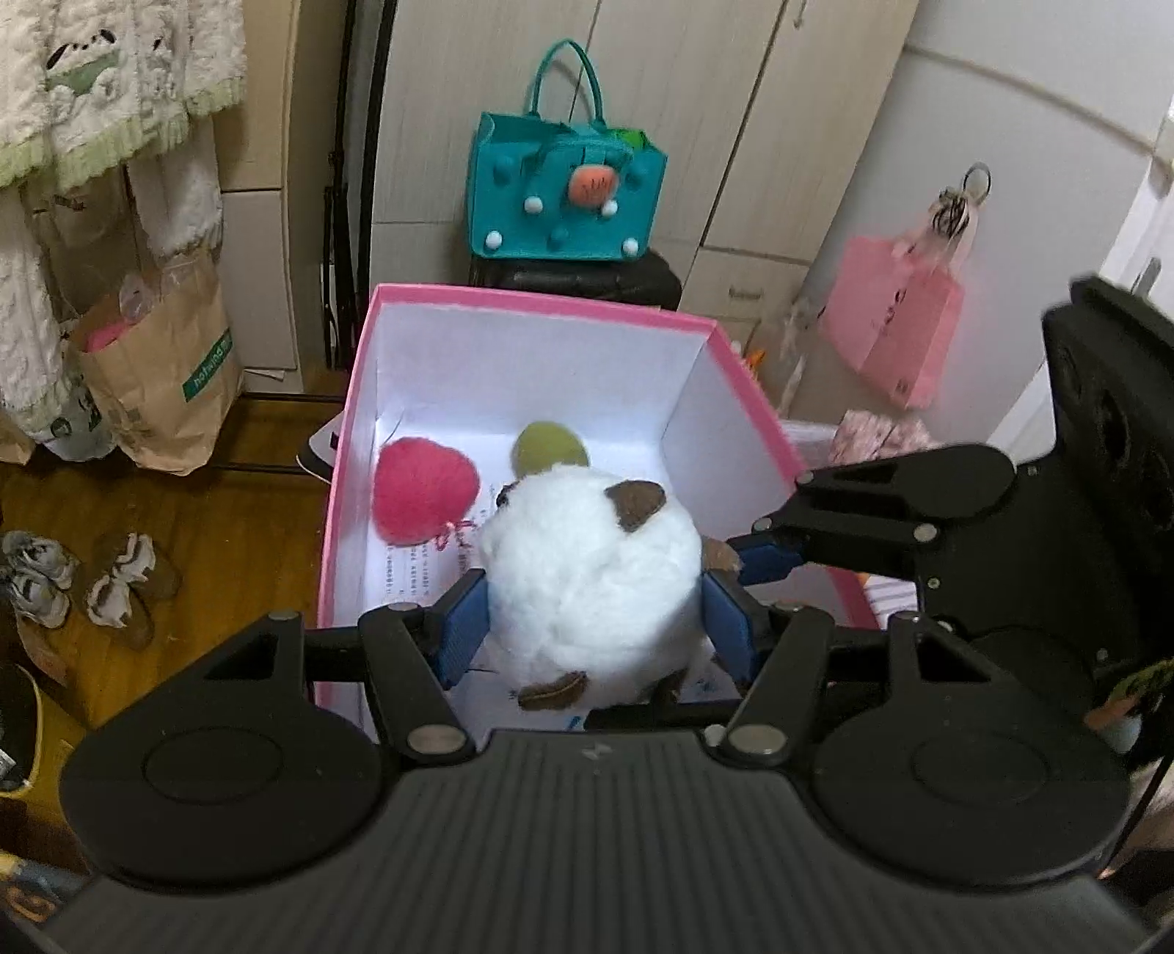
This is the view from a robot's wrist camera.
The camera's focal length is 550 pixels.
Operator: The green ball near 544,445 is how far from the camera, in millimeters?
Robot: It's about 323 mm away.
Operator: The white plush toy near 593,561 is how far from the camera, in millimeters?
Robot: It's about 144 mm away.
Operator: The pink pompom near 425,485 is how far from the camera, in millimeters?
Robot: It's about 273 mm away.
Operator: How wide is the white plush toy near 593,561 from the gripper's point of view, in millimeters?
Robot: About 58 mm across.
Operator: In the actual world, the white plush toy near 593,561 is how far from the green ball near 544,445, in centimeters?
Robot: It comes to 18.4 cm.
